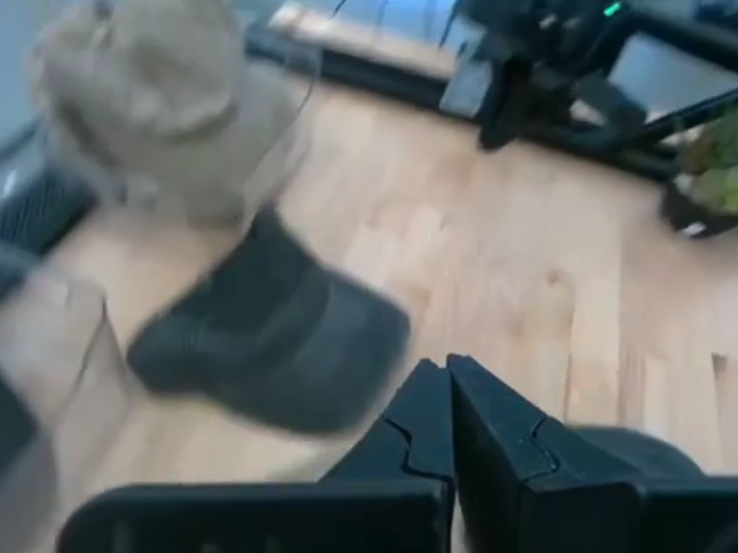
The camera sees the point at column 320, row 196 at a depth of 55.7 cm.
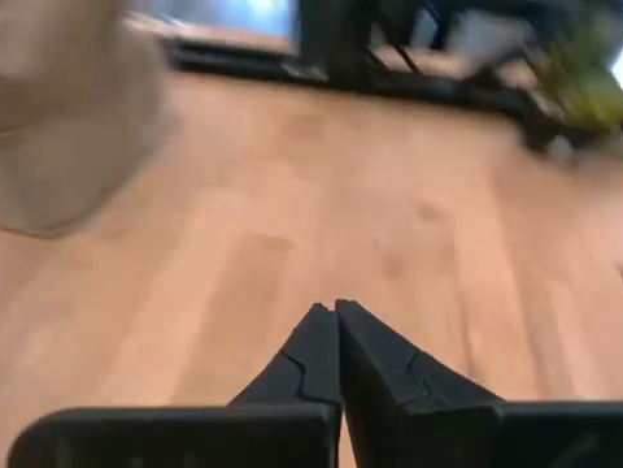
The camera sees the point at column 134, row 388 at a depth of 26.0 cm.
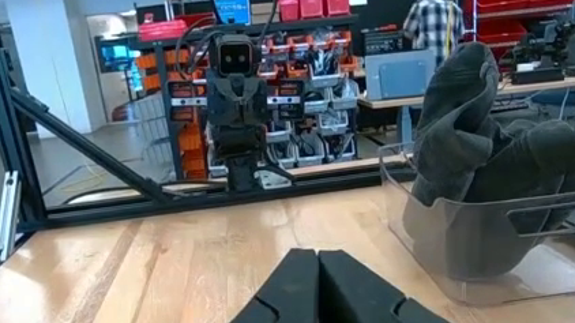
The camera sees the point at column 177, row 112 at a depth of 264.5 cm.
